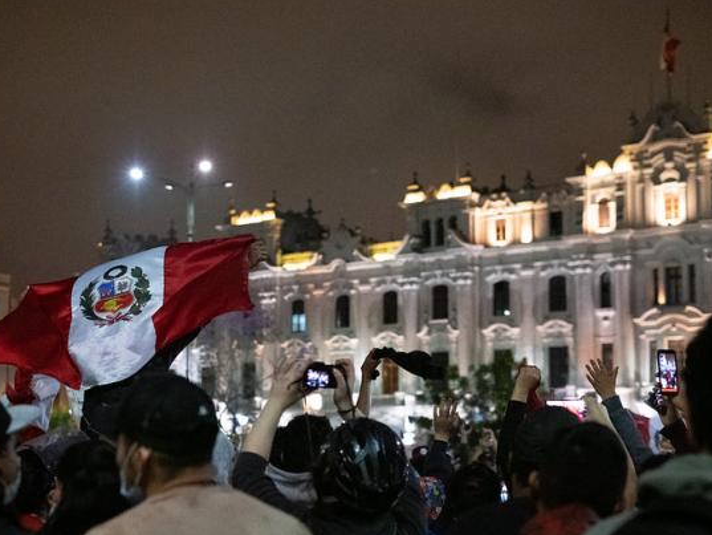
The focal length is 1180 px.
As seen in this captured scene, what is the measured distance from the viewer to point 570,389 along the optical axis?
48487mm

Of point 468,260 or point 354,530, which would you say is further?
point 468,260

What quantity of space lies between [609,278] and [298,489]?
4586 cm

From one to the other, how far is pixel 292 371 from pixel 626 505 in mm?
1553

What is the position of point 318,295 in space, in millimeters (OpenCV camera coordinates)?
(-1811, 1358, 57436)

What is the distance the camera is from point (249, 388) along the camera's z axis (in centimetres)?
5771

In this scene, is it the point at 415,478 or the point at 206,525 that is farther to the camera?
the point at 415,478

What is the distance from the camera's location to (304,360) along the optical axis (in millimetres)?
4959

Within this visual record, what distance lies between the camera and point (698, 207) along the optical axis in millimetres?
47956

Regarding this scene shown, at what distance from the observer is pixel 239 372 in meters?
58.0

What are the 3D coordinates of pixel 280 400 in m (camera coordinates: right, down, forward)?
(-0.30, 0.53, 4.66)

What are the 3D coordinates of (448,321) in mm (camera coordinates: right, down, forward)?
(4171, 2445, 53090)

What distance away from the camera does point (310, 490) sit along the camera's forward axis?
5.17 metres

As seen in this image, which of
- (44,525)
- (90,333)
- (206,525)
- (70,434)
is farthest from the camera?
(90,333)

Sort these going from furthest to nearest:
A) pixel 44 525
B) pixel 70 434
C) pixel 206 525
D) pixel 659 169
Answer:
pixel 659 169 > pixel 70 434 > pixel 44 525 > pixel 206 525

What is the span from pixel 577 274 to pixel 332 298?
496 inches

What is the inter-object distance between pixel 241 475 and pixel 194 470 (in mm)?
1072

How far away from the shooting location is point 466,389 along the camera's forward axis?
48.2 m

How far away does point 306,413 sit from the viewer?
17.9ft

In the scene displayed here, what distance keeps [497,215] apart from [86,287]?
44.5 metres

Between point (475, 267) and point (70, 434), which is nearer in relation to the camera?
point (70, 434)

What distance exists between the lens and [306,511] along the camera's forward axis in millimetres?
4569

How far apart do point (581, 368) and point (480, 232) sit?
8.05 m
